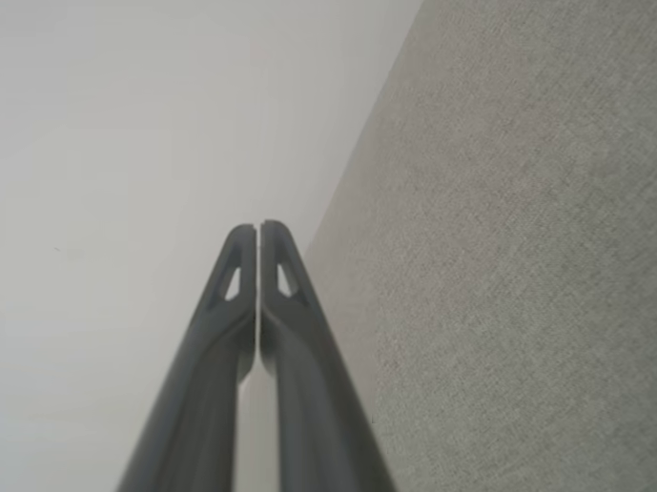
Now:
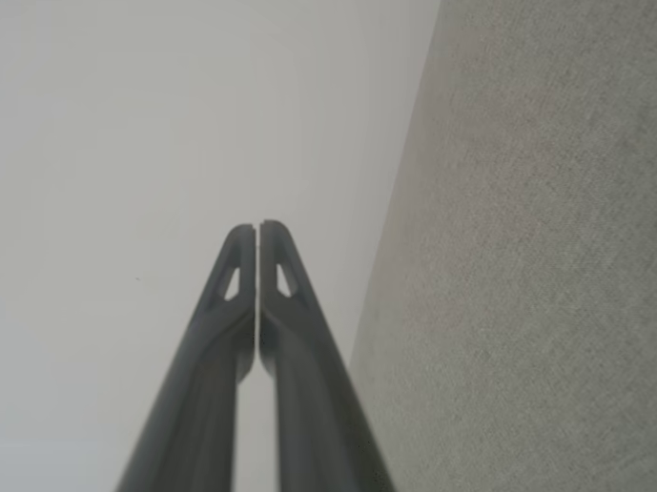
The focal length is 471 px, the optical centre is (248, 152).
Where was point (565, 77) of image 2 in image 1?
[508, 126]
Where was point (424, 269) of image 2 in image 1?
[350, 280]
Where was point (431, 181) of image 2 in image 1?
[370, 200]
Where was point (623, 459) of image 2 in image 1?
[502, 466]
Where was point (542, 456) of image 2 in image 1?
[431, 459]
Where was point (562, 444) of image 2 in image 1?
[451, 450]
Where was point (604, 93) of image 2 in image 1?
[539, 146]
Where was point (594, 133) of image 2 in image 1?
[525, 179]
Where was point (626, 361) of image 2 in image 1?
[519, 381]
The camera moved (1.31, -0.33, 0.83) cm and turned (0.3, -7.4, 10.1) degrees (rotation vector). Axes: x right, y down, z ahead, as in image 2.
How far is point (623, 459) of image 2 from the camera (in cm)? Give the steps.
Same point in image 1: (502, 466)
Lens distortion: too large to triangulate
Depth ≈ 16.2 cm
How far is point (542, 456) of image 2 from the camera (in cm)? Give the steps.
Same point in image 1: (431, 459)
Lens distortion: too large to triangulate
Depth ≈ 20.6 cm
